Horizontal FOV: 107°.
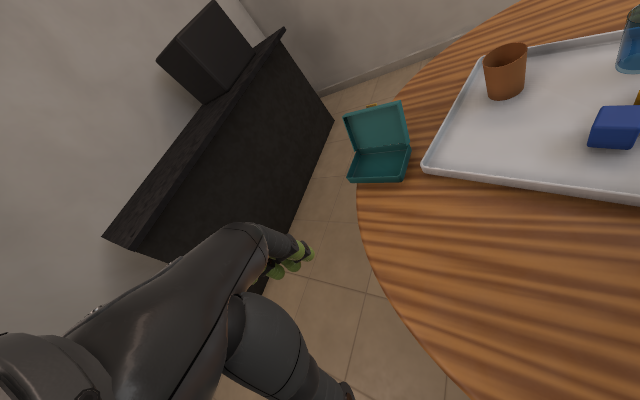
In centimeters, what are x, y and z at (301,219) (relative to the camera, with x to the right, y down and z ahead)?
(-14.3, 15.0, 182.9)

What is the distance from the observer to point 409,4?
1.822m

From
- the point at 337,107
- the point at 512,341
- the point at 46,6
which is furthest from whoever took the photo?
the point at 337,107

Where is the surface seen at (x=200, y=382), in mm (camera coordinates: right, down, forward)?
(-32, 49, 64)

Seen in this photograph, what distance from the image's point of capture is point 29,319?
4.070 feet

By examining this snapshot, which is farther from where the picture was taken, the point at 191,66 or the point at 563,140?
the point at 191,66

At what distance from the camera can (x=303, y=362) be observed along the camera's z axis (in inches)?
3.91

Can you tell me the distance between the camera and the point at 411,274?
1.527ft

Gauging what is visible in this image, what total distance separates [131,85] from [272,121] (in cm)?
94.3

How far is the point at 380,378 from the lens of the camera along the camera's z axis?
3.313 feet

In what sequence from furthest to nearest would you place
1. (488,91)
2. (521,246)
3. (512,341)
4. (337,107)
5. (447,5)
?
(337,107), (447,5), (488,91), (521,246), (512,341)

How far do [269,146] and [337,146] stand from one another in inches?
25.26

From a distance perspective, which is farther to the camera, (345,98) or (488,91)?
(345,98)

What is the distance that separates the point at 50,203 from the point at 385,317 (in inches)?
73.85

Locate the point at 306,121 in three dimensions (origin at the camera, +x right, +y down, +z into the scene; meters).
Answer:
(-0.114, -0.665, 2.012)

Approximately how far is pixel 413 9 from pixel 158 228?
7.609 ft

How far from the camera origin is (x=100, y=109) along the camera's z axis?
57.60 inches

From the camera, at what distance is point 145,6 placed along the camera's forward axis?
5.409ft

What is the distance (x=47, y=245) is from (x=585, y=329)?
207.7 centimetres

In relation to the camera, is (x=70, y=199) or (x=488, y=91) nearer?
(x=488, y=91)

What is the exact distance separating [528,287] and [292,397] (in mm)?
424

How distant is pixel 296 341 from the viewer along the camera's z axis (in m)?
0.098

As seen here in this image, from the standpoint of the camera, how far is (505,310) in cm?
36.2
